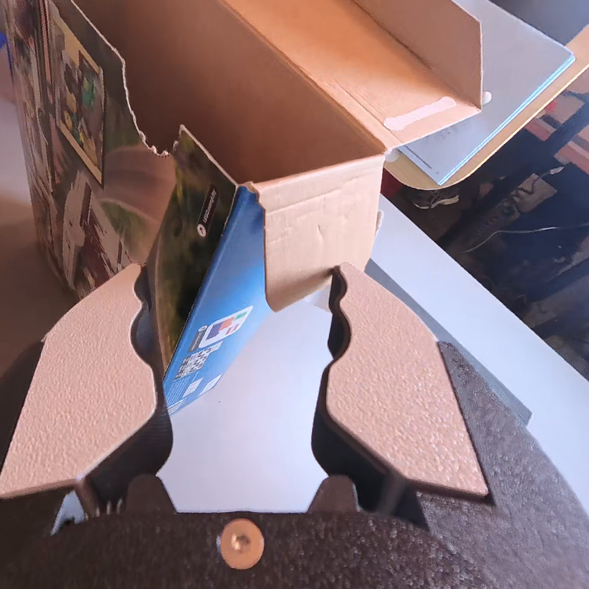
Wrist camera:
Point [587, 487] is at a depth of 0.46 m.
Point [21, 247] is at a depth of 0.32 m.
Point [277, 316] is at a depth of 0.41 m.
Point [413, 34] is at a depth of 0.18 m.
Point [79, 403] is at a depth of 0.07 m.
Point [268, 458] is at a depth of 0.32 m.
